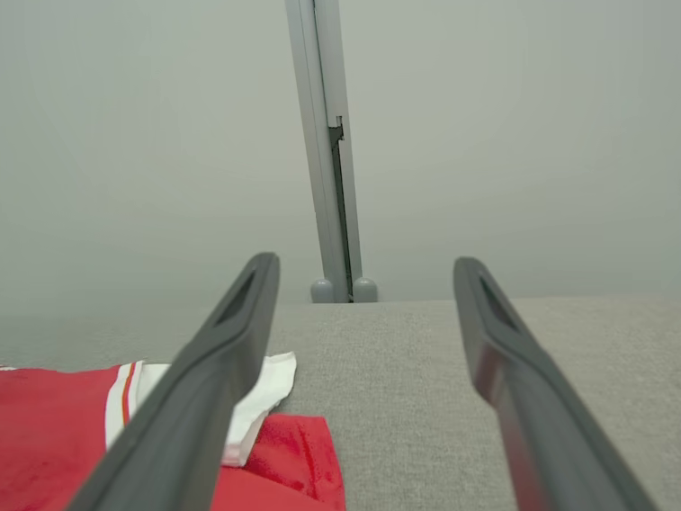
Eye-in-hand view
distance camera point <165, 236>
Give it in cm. 73.2
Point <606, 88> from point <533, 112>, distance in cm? 9.6
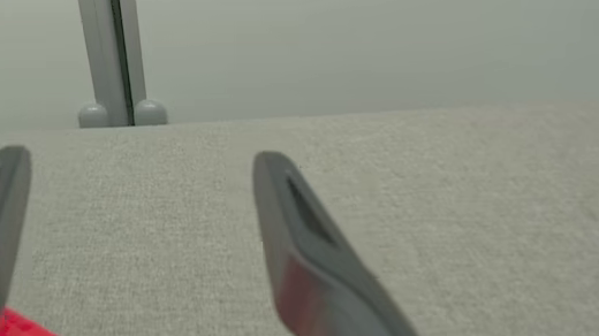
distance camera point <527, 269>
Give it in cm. 27.3
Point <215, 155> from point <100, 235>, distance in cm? 10.0
